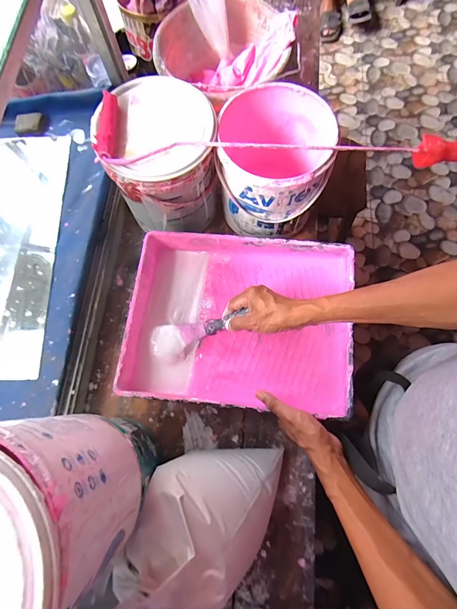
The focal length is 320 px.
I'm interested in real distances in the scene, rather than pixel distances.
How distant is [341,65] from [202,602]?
2.20m

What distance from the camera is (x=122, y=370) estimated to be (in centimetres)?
49.8

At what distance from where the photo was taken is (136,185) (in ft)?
1.53

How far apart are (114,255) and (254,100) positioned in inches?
14.41

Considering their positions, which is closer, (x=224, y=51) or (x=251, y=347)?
(x=251, y=347)

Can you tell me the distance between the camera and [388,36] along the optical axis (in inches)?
69.76

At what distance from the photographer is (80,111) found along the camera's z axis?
0.67m

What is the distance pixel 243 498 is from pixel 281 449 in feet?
0.34

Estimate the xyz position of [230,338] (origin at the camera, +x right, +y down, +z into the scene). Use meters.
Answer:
(0.003, 0.056, 0.538)

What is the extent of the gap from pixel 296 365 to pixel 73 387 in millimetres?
369

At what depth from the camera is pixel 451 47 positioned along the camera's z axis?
1.73 metres

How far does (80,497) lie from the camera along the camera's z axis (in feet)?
0.80

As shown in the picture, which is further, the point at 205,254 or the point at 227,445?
the point at 205,254

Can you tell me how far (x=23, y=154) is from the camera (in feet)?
2.99

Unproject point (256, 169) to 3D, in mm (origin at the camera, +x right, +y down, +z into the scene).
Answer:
(56, -270, 643)

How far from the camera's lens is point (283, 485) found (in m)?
0.52

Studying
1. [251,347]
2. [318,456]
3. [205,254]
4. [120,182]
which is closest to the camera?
[318,456]

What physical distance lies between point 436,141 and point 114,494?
22.83 inches

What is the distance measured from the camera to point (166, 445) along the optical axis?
0.54m

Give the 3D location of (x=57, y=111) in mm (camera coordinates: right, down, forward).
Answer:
(-356, -401, 668)

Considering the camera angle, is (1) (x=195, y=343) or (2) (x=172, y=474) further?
(1) (x=195, y=343)

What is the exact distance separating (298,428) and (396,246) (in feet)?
4.09

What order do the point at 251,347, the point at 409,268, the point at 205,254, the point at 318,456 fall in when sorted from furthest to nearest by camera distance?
the point at 409,268 → the point at 205,254 → the point at 251,347 → the point at 318,456
